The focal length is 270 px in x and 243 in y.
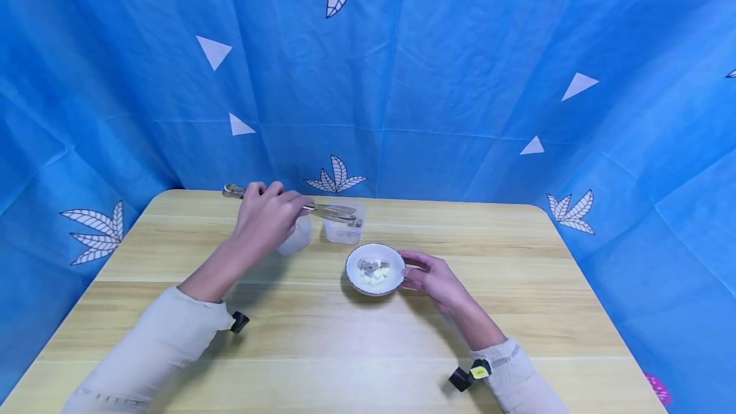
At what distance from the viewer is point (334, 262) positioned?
1.899 ft

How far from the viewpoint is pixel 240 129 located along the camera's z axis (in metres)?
0.544

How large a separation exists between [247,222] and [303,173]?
283 mm

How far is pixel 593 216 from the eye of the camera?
61.6 centimetres

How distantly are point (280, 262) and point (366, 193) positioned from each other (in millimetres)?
277

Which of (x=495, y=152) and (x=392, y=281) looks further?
(x=495, y=152)

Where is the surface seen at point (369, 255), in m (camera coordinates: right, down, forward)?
(-0.007, 0.112, 0.567)

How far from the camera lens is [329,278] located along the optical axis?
552 mm

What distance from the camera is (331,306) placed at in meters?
0.511

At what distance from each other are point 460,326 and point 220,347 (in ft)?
1.298

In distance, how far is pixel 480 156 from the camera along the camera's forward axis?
0.616 metres

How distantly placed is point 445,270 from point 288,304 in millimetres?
294

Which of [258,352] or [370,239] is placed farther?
[370,239]

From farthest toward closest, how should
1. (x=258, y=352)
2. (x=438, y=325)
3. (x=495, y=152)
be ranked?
(x=495, y=152) → (x=438, y=325) → (x=258, y=352)

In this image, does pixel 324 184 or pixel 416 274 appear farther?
pixel 324 184

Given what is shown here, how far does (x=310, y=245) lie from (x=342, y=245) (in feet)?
0.230

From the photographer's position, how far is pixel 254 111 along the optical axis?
0.515m

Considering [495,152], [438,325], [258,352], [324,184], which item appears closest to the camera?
[258,352]

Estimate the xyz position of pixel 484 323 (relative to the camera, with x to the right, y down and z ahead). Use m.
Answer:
(0.170, 0.196, 0.412)

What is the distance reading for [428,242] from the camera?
2.077 feet

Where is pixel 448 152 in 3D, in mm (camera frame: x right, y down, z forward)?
(170, -136, 609)

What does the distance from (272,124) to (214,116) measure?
0.107 metres

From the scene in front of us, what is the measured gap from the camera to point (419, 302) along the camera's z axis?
21.30 inches
